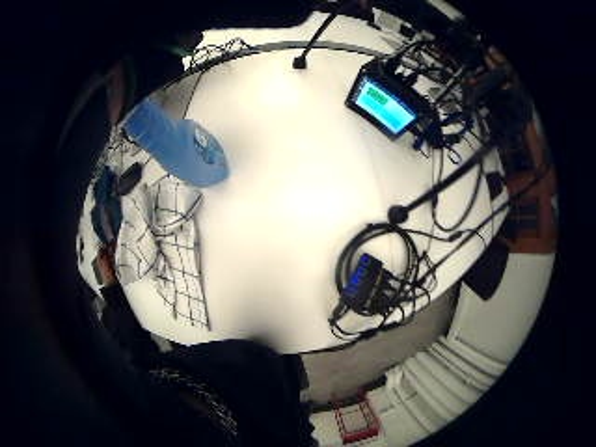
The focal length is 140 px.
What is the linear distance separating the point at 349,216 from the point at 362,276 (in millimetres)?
96

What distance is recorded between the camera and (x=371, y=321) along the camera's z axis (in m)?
0.206

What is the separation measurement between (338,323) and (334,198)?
22.5 cm

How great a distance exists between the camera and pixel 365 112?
0.206 metres

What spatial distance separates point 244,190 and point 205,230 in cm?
10.4

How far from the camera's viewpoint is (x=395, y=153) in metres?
0.219

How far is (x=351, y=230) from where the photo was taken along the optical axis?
216mm

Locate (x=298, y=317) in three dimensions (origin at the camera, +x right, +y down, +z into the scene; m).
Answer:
(-0.006, 0.181, 0.214)

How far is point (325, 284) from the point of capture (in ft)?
0.703

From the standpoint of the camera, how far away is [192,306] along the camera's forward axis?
0.214 metres

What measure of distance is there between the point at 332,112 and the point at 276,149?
132 millimetres

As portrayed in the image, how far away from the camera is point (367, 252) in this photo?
216 millimetres

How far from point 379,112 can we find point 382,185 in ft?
0.421

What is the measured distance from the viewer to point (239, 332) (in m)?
0.216

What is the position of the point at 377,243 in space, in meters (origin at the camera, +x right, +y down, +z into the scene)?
(0.126, 0.047, 0.218)

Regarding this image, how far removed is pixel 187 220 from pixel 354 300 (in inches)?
12.45

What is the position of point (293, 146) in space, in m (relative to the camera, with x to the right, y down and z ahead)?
(-0.016, -0.118, 0.225)

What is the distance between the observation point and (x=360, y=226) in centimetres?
21.6
